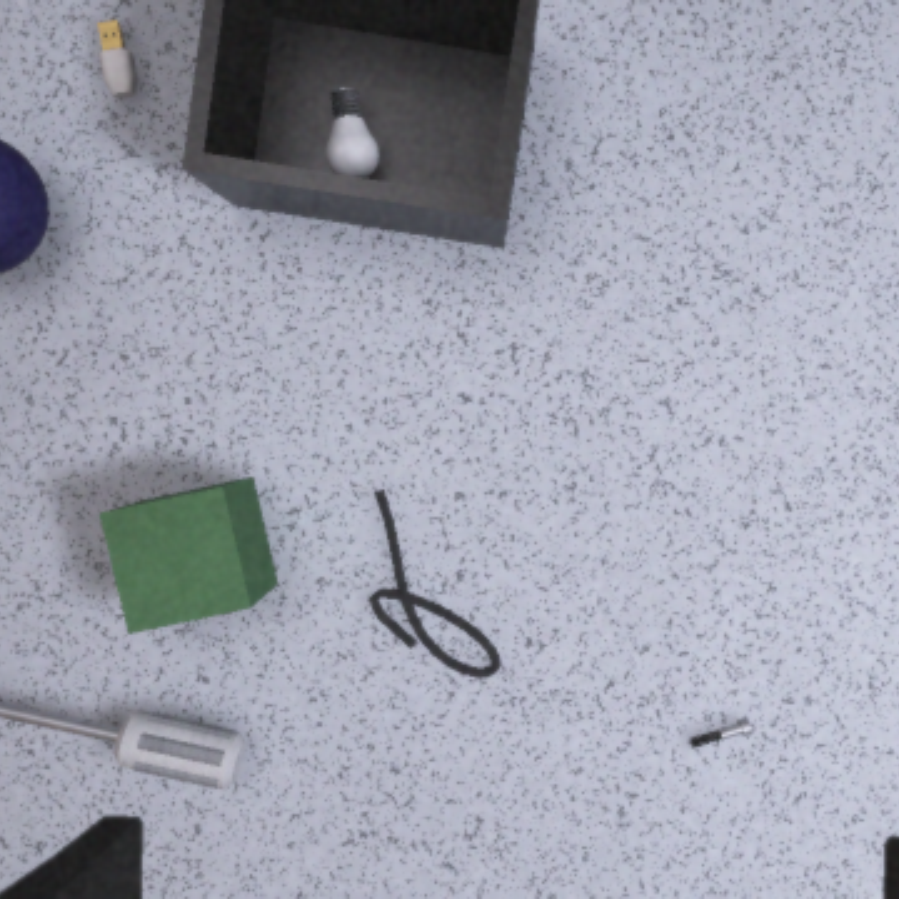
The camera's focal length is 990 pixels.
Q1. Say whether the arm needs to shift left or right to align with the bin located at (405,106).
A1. left

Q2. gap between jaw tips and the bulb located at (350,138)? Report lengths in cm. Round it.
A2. 33 centimetres

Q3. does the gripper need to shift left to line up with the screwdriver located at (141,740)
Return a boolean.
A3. true

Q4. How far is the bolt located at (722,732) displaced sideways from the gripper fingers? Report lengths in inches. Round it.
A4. 3 inches to the right

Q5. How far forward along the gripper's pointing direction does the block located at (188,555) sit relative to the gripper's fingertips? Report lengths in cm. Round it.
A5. 25 centimetres

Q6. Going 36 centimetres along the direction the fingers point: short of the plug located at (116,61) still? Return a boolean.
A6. false

